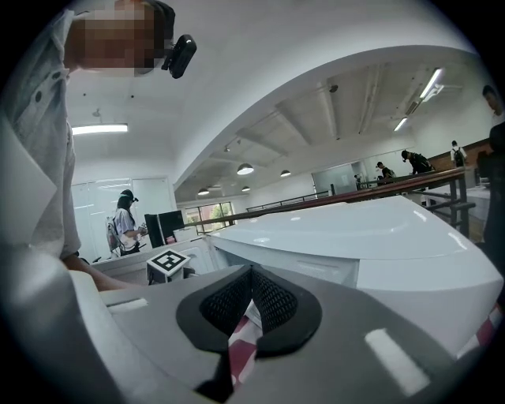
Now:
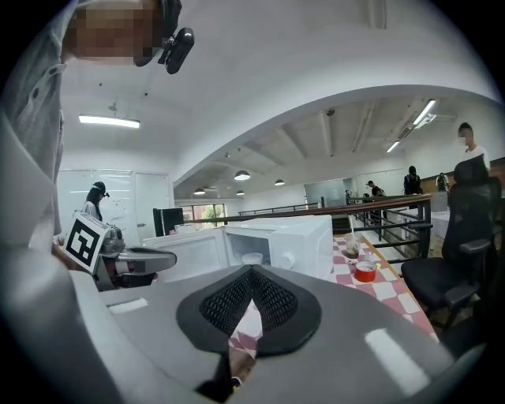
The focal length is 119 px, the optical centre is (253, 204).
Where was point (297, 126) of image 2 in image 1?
[297, 110]
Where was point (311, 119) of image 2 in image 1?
[312, 99]
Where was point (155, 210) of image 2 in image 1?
[147, 216]
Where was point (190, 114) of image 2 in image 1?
[181, 110]
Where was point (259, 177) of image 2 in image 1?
[263, 170]
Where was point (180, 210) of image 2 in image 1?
[178, 213]
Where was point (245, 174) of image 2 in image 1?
[247, 167]
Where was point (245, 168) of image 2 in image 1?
[247, 161]
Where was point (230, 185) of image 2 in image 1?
[234, 181]
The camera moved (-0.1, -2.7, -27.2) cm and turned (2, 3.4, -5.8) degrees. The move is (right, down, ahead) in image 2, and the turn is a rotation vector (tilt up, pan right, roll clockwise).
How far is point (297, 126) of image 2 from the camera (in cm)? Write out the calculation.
In image 1: (297, 110)
Lens distortion: too large to triangulate
Estimated depth ≈ 319.0 cm
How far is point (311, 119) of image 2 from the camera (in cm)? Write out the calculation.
In image 1: (312, 99)
Lens distortion: too large to triangulate
Estimated depth ≈ 282.9 cm
